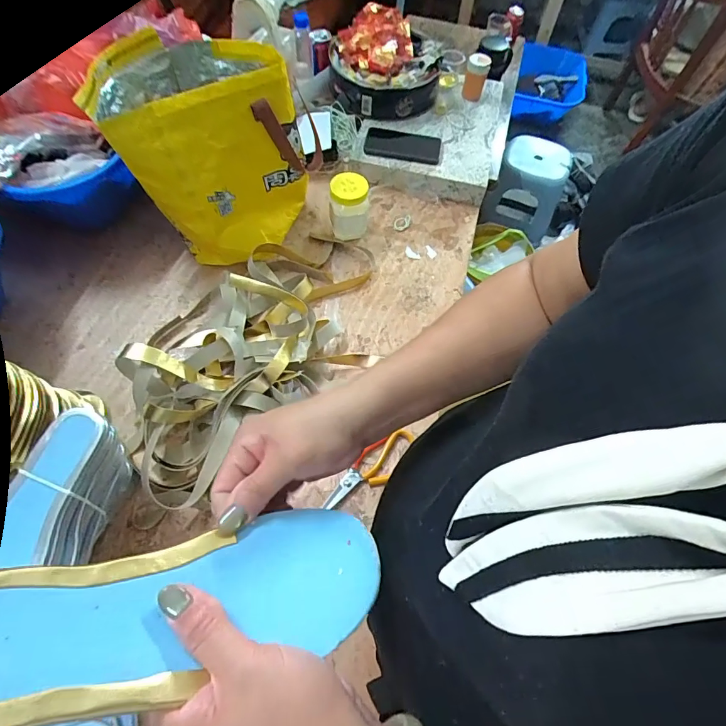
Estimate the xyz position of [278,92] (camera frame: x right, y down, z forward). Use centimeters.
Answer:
(-13.4, -42.9, 67.5)

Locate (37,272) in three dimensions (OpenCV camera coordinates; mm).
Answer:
(-581, -162, 762)

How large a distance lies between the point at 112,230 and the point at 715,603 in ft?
3.02

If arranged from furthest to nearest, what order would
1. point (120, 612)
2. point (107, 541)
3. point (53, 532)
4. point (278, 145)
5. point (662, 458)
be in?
1. point (278, 145)
2. point (107, 541)
3. point (53, 532)
4. point (120, 612)
5. point (662, 458)

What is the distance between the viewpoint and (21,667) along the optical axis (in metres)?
0.18

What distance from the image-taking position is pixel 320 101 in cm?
104.3

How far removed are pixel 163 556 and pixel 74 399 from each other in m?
0.48

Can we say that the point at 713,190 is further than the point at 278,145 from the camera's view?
No

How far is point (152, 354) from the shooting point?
0.60 m

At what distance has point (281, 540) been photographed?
0.27 meters

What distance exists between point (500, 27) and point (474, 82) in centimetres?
83.0

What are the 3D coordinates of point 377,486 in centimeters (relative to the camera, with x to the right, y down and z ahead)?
(2.1, 18.5, 63.7)

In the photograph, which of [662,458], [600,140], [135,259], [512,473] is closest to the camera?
[662,458]

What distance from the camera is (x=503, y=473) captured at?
0.17 metres

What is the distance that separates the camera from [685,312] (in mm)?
153

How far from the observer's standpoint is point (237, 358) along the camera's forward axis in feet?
2.16

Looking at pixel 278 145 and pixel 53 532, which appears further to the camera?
pixel 278 145

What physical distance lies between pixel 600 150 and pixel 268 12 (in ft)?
6.19

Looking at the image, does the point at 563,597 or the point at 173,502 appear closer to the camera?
the point at 563,597

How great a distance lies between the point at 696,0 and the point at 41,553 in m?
2.73

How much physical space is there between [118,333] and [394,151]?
0.66 metres

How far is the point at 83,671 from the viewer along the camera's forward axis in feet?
0.62

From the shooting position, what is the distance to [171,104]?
0.60 meters
